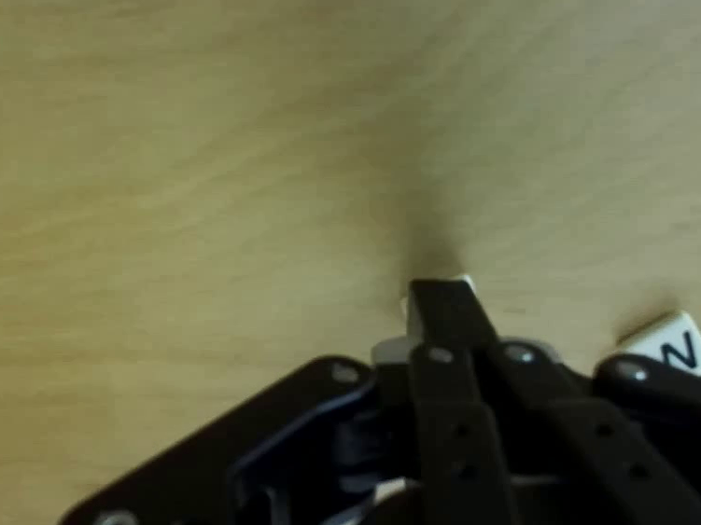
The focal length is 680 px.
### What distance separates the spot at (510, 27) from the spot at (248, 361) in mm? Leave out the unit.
104

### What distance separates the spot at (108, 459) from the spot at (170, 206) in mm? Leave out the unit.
78

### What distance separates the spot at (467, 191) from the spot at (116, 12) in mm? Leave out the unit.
90

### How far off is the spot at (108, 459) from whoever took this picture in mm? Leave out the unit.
192

